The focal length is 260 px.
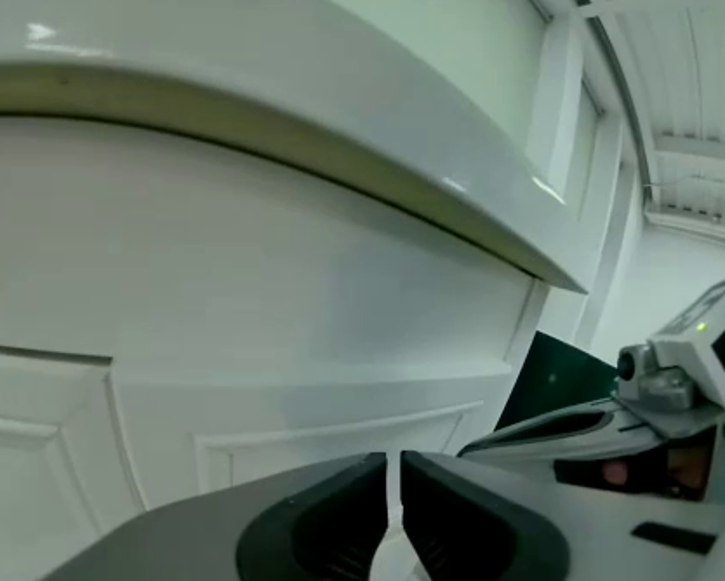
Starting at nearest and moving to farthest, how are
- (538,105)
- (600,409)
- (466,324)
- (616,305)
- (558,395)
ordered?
(600,409)
(466,324)
(558,395)
(538,105)
(616,305)

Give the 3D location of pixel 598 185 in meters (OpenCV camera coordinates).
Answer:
(1.671, -0.844, 1.435)

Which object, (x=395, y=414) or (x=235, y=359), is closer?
(x=235, y=359)

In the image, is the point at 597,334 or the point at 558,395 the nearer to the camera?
the point at 558,395

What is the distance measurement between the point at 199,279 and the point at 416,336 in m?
0.119

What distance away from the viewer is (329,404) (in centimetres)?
13.2

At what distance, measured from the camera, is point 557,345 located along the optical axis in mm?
338

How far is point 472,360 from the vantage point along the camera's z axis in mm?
188

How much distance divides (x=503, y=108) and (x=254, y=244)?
51.21 inches

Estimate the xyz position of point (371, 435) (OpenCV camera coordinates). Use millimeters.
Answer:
(4, 88, 144)

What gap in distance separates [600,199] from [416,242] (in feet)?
7.162

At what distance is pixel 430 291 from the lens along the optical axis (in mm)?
152

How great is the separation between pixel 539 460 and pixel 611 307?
9.996ft

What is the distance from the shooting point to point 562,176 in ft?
3.346

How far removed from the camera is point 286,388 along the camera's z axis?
0.124 metres

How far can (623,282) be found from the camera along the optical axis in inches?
81.76

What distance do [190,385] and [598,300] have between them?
2.815 metres

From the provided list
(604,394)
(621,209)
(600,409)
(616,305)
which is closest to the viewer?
(600,409)

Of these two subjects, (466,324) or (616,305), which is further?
(616,305)

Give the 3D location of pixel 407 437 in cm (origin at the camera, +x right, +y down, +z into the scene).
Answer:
(2.9, 10.0, 15.9)

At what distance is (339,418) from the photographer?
0.135 metres

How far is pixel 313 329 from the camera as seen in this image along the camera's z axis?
5.11 inches

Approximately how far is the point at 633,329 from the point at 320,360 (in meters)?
3.883
